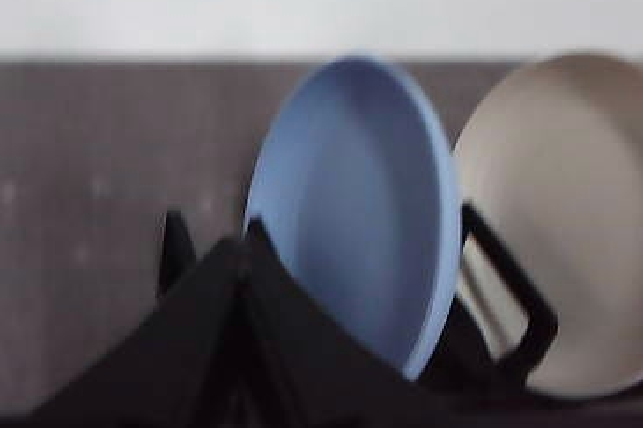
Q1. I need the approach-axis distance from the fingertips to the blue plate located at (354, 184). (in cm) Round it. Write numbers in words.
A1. Thirty-one centimetres

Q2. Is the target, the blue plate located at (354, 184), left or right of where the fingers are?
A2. Right

